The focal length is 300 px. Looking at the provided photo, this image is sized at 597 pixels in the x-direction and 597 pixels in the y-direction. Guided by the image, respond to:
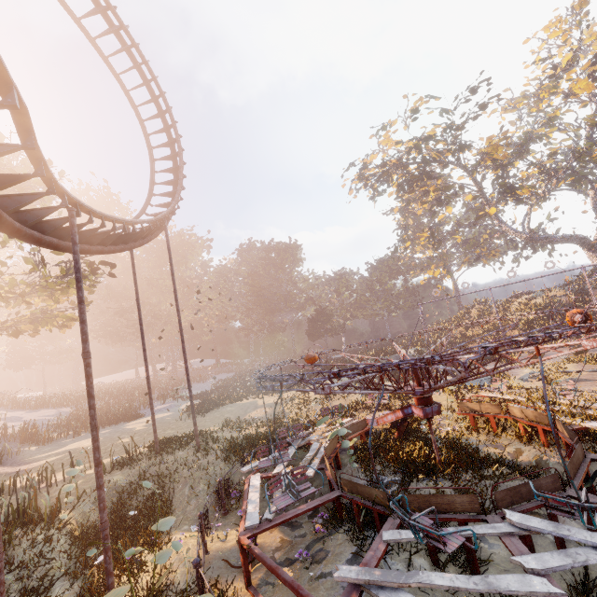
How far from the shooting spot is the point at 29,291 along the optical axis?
17.8m

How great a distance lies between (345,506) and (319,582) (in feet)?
7.43

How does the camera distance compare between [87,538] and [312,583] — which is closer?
[312,583]

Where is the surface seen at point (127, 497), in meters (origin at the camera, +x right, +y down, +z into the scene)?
(-6.51, 7.57, 11.35)

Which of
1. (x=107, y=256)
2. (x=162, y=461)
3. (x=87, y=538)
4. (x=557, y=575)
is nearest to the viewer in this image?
(x=557, y=575)

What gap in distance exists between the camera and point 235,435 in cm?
1608

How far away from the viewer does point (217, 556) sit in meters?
7.86

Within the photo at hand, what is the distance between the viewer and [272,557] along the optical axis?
7.69 m

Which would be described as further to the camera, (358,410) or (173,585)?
(358,410)

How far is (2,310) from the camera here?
42.6 m

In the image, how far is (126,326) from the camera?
2110 inches

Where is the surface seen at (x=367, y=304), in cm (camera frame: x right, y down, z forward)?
(1486, 130, 6384)

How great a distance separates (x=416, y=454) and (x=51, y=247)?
41.5ft

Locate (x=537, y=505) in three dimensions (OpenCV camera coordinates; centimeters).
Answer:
(467, 404, 583)

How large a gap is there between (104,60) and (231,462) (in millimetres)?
21962

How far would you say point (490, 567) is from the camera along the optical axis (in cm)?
612

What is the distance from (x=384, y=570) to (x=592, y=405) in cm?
963

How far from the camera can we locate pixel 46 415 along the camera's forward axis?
3206 centimetres

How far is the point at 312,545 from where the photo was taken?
7.60 m

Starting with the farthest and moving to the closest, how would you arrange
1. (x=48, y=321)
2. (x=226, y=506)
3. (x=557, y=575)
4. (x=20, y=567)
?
(x=48, y=321) > (x=226, y=506) > (x=20, y=567) > (x=557, y=575)

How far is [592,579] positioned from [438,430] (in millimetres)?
7176

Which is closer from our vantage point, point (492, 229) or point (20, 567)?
point (20, 567)

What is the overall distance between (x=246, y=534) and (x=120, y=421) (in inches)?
1002
